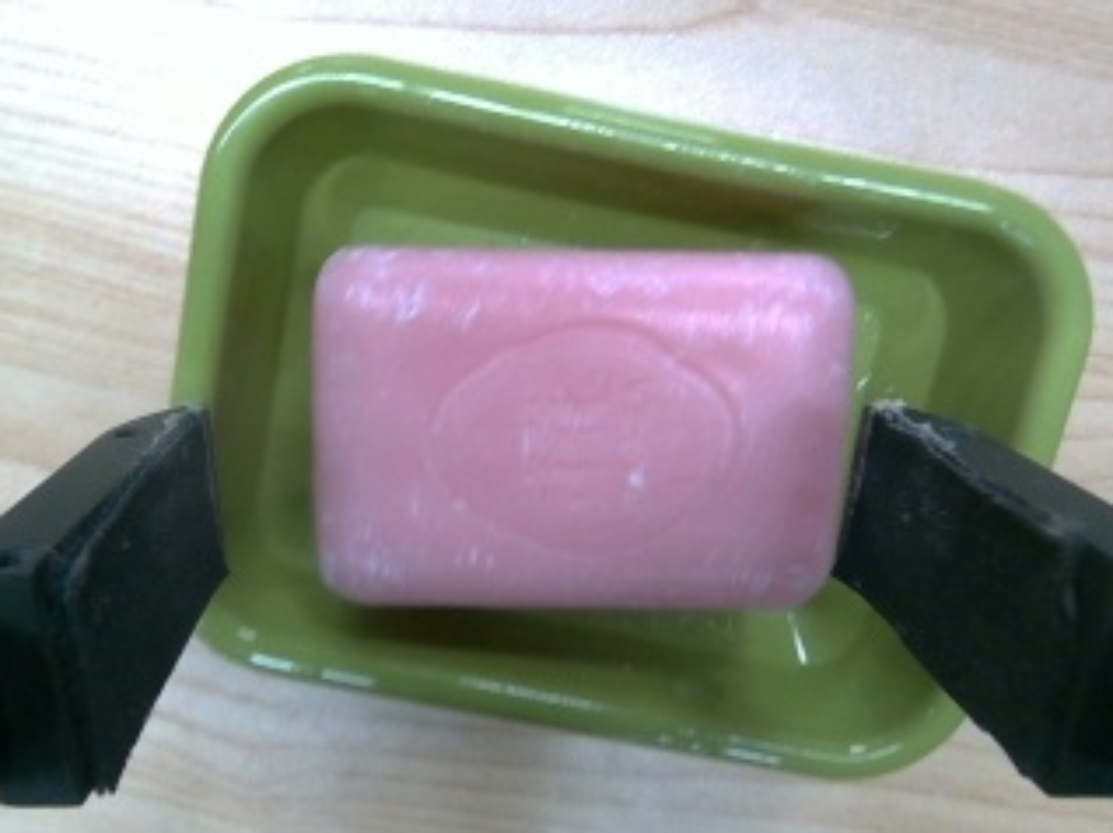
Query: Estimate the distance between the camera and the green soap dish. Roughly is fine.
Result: 5 inches
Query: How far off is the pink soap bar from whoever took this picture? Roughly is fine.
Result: 4 inches
